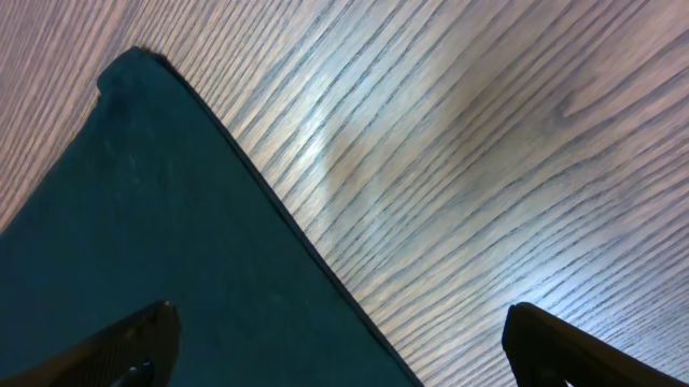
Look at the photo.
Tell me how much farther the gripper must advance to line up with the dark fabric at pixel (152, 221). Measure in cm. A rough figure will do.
13 centimetres
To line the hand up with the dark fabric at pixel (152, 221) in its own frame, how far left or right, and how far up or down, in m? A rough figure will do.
Left by 0.12 metres and down by 0.04 metres
